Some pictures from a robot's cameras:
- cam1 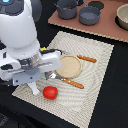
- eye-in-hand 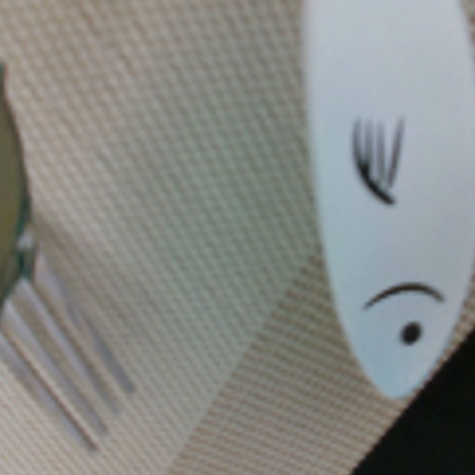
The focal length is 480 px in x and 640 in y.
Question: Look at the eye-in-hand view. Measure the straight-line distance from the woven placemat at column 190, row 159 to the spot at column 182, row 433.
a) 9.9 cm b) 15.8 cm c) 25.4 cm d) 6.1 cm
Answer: d

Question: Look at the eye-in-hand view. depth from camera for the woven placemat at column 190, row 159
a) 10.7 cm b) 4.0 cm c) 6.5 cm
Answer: a

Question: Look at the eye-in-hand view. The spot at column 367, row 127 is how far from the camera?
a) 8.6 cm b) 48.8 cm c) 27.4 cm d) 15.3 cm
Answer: a

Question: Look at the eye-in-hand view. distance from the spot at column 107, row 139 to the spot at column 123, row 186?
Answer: 0.9 cm

